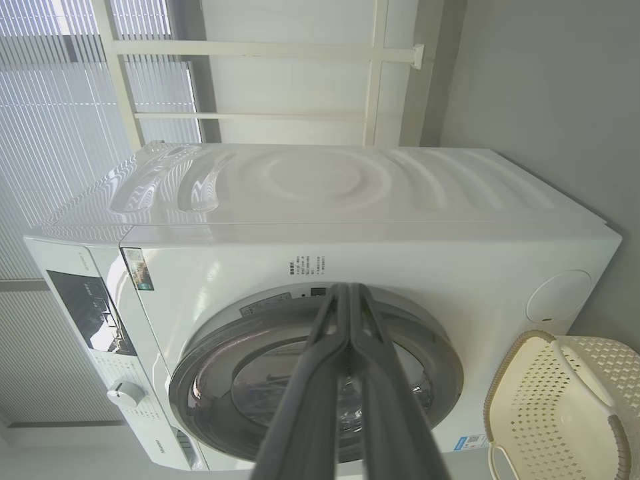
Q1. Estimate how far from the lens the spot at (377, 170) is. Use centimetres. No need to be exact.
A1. 67cm or so.

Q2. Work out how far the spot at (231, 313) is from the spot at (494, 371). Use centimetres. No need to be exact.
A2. Straight line: 49cm.

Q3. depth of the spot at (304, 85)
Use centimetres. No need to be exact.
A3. It's about 127cm away.

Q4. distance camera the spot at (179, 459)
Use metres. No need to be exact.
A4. The spot at (179, 459) sits about 0.68m away.

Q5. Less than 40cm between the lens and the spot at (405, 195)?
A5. no

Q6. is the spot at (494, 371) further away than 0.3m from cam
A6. yes

